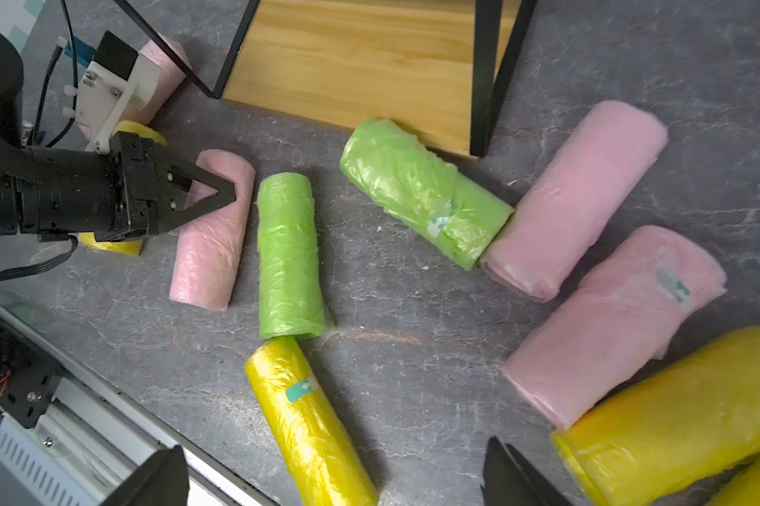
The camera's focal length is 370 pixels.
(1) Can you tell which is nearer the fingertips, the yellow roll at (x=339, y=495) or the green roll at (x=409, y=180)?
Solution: The yellow roll
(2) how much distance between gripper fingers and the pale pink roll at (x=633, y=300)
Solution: 22.6 centimetres
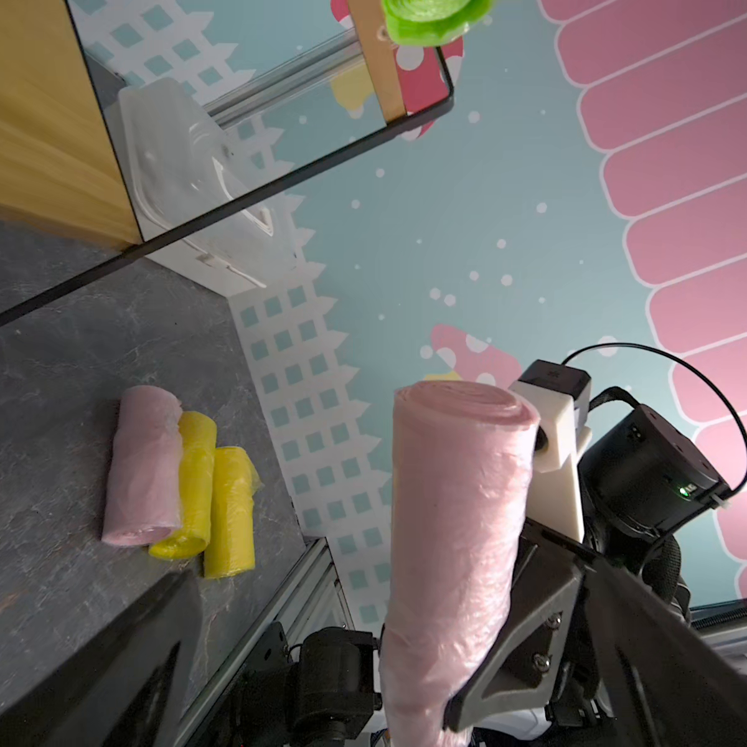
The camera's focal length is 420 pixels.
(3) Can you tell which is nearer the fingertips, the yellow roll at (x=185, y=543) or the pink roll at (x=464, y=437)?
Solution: The pink roll
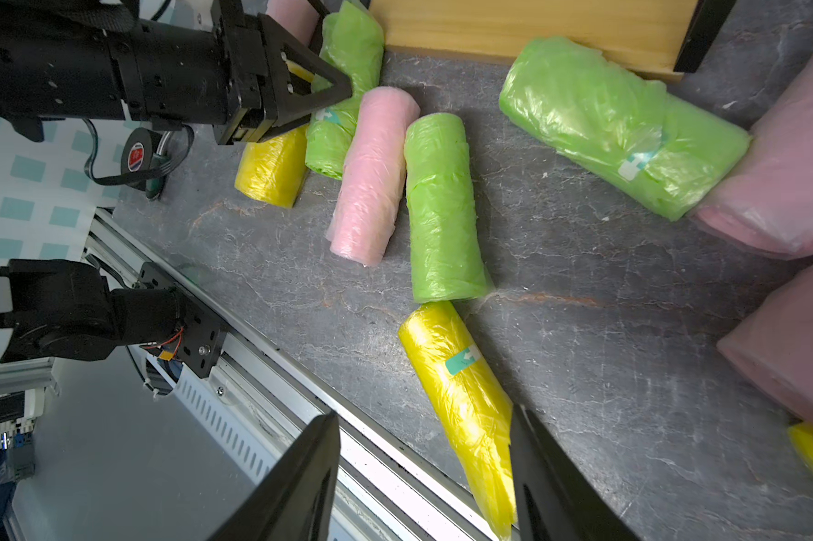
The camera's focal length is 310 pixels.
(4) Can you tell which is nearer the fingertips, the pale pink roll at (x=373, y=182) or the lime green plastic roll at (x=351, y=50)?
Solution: The pale pink roll
